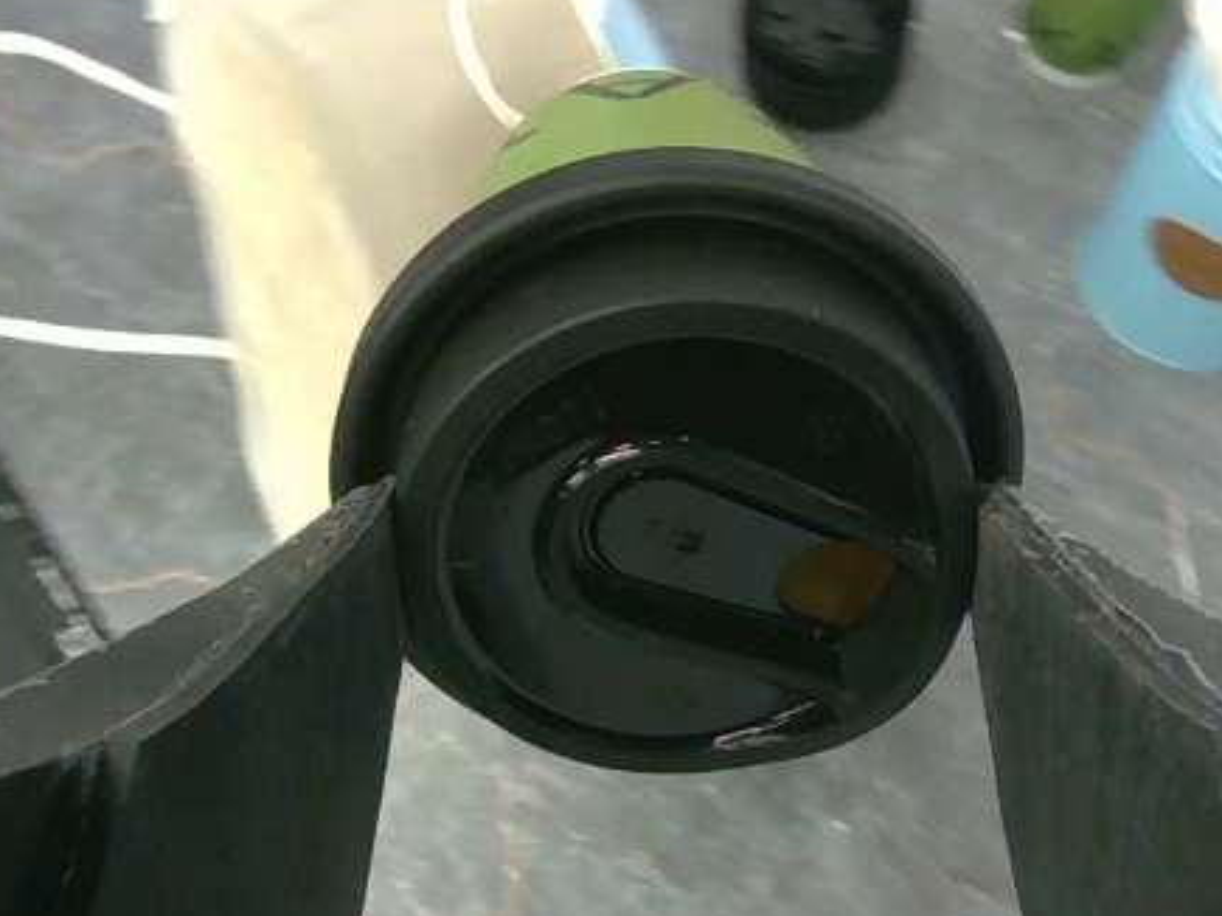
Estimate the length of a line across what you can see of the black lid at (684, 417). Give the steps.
Actual size: about 7.9 cm
Opposite edges: (561, 751), (779, 163)
Size in the image = sqrt((779 - 561)^2 + (751 - 163)^2) = 627 px
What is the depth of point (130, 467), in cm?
56.5
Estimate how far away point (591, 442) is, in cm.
13.8
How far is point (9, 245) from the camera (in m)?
0.61
